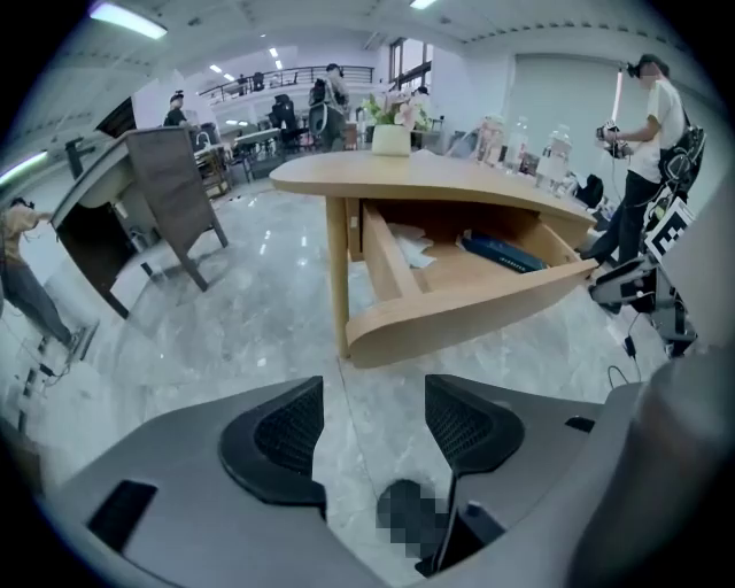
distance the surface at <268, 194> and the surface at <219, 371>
1.925 m
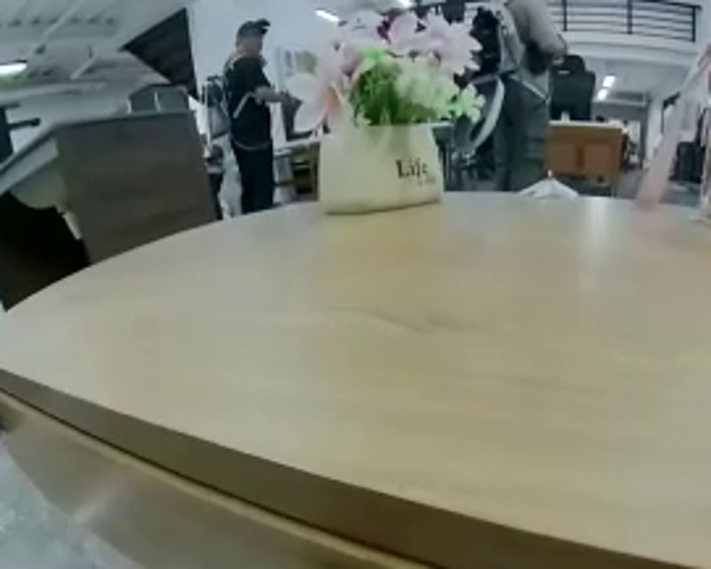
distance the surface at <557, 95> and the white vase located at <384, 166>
3.658 m
